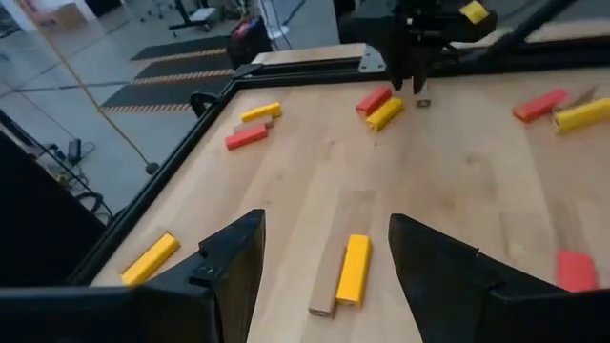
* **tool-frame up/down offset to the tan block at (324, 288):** down by 0.160m
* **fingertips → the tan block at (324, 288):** 0.226m
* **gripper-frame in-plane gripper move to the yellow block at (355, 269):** right by 0.038m and down by 0.146m
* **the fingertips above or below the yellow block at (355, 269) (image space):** above
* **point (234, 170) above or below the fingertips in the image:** above
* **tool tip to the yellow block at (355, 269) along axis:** 0.171m
